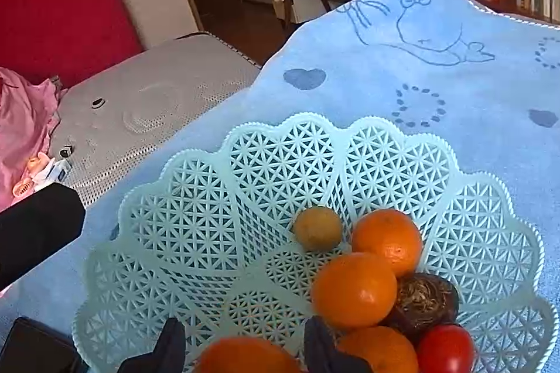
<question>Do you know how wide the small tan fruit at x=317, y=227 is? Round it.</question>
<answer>The small tan fruit at x=317, y=227: about 3 cm.</answer>
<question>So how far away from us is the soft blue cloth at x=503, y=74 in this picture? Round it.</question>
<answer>28 cm.</answer>
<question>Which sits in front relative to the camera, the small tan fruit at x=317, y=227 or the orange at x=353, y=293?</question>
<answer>That's the orange.</answer>
